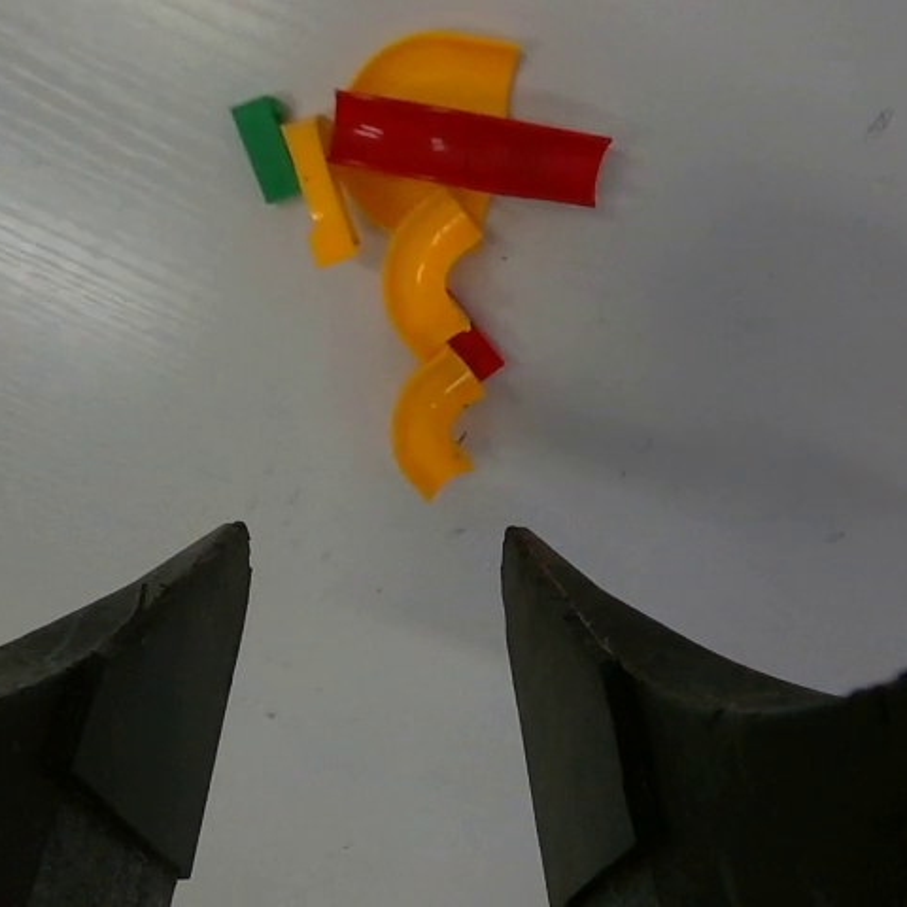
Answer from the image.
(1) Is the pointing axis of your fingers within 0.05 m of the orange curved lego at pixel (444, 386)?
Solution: yes
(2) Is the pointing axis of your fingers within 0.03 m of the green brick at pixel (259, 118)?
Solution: no
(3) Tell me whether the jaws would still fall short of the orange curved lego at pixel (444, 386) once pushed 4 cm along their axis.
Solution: yes
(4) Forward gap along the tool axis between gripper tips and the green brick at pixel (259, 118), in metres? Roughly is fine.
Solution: about 0.09 m
